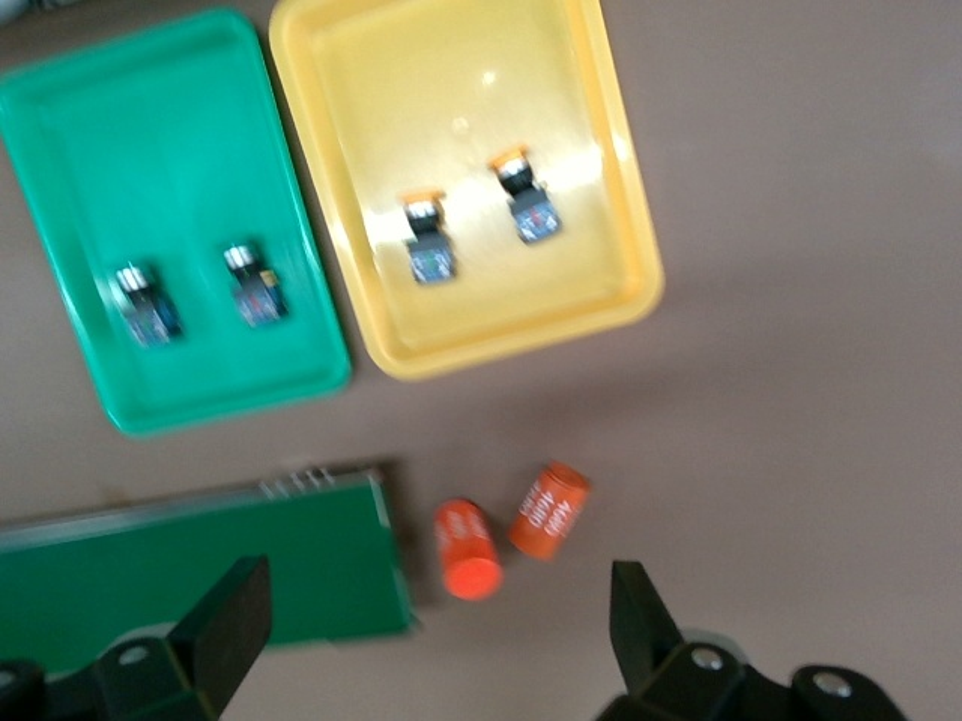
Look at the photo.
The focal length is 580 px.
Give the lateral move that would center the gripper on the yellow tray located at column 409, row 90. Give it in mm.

50mm left, approximately.

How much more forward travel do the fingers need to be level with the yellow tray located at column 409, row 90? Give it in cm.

About 36.7cm, forward only.

